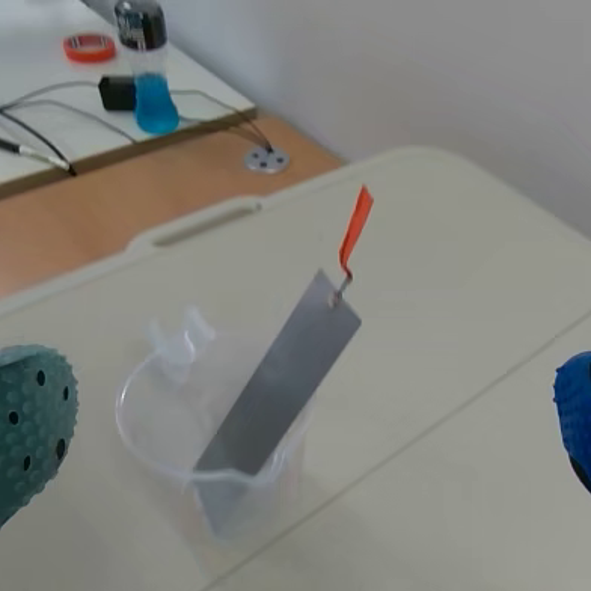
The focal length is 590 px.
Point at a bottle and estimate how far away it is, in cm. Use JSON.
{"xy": [142, 30], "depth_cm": 84.7}
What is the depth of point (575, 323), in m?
0.47
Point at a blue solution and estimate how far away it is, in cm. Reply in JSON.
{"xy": [156, 113], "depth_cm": 95.5}
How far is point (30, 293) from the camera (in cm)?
42.7
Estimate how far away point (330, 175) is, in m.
0.56
